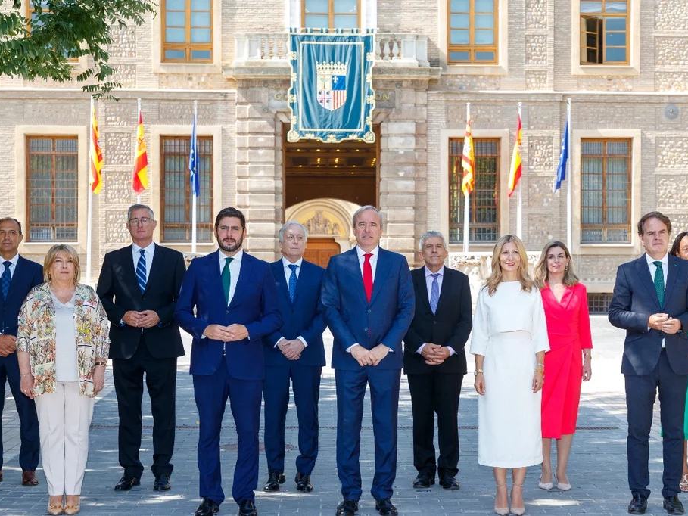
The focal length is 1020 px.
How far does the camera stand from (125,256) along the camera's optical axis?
7786mm

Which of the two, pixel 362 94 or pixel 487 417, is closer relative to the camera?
pixel 487 417

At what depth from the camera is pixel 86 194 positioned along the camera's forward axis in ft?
84.3

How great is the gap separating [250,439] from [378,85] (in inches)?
767

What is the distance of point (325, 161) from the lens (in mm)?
37158

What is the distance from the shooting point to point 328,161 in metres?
37.1

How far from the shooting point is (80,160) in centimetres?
2560

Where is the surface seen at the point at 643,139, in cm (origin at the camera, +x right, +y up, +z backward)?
(772, 305, -2620)

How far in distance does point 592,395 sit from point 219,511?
23.7 feet

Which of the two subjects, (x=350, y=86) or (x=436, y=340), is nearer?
(x=436, y=340)

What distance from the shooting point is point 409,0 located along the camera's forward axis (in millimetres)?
25949

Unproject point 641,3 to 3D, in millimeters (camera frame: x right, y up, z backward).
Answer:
(7663, 6561, -26214)

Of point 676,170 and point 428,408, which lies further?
point 676,170

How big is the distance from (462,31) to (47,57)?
16.2 m

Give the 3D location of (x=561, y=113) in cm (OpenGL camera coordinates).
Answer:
(556, 371, -2606)

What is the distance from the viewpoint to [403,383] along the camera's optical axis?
574 inches

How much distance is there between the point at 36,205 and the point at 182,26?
5.83m

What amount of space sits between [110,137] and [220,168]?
2855mm

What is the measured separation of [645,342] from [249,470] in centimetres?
287

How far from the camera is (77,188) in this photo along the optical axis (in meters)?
25.8

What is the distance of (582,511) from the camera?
22.5 feet
